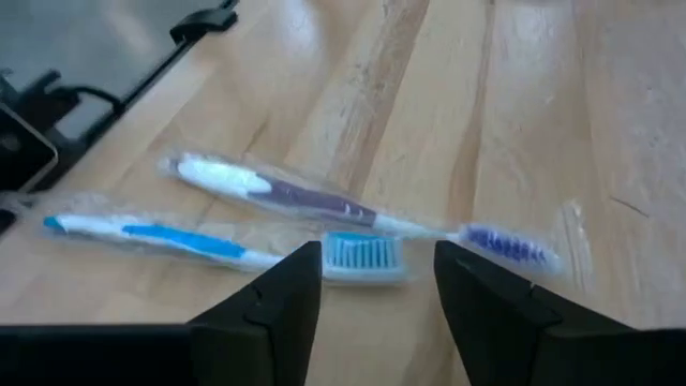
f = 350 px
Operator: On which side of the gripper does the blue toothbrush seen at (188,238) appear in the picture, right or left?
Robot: left
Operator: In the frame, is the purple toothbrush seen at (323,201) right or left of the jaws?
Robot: left
